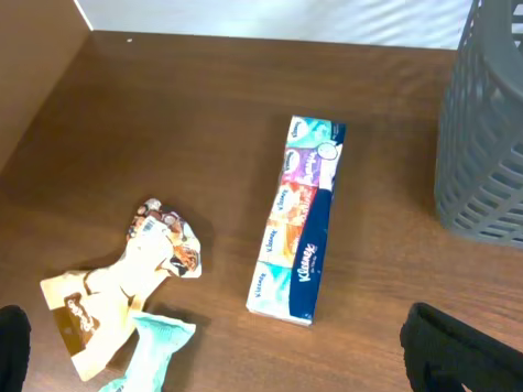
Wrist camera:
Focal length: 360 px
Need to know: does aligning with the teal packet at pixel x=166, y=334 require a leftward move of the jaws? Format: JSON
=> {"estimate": true}
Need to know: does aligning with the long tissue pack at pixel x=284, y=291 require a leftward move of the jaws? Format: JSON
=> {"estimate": false}
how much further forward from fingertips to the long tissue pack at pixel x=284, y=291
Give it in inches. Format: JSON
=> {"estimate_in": 9.4}
